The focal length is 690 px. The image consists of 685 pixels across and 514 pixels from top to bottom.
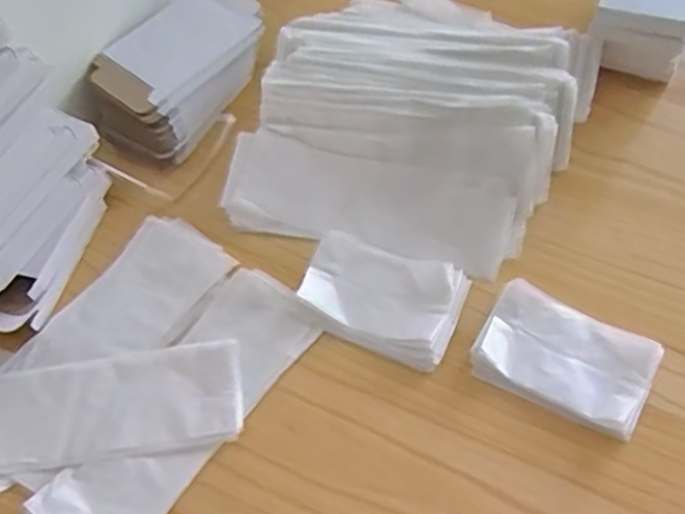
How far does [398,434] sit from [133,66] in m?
0.44

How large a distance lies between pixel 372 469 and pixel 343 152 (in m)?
0.28

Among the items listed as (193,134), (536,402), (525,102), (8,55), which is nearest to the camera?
(8,55)

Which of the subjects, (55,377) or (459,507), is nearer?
(459,507)

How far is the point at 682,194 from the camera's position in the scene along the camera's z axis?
62.1cm

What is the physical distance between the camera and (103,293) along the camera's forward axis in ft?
1.97

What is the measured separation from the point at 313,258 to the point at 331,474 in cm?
18.0

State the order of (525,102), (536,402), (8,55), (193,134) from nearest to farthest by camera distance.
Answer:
(8,55), (536,402), (525,102), (193,134)

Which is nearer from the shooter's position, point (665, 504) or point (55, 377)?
point (665, 504)

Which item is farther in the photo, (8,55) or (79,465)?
(79,465)

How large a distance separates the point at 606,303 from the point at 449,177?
16.9 centimetres

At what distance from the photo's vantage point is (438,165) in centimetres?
60.9

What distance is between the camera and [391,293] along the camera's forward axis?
573mm

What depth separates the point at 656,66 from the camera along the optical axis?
2.100ft

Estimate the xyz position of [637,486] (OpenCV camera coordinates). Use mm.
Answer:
(211, 164, 489)

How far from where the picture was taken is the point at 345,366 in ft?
1.82

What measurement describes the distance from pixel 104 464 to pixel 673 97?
0.62 m

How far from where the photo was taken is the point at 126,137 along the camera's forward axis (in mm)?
645

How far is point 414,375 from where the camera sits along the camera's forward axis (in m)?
0.55

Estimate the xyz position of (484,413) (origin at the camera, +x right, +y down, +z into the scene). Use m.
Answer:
(0.110, 0.121, 0.530)

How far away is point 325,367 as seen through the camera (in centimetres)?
55.6

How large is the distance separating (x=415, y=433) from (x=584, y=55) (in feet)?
1.26

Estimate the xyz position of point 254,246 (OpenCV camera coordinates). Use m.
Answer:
(-0.079, -0.010, 0.615)
